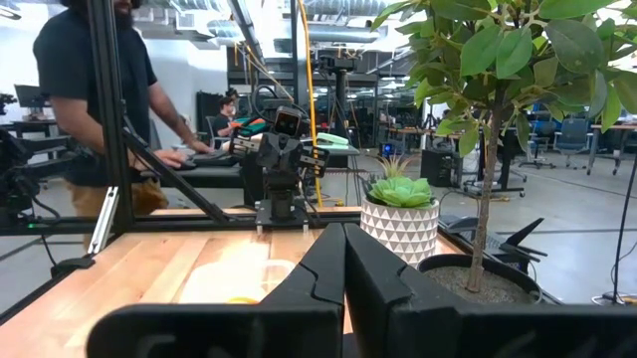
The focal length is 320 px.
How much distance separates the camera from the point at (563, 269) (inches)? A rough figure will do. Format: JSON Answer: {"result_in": 98}
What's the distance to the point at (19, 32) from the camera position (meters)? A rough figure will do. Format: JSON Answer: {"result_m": 3.62}
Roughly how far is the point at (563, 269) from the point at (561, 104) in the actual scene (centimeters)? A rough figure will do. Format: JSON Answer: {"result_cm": 292}
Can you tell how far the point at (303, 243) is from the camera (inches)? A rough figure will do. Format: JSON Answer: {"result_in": 28}
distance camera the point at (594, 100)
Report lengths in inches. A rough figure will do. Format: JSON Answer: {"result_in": 9}
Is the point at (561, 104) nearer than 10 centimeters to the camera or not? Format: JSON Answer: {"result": false}
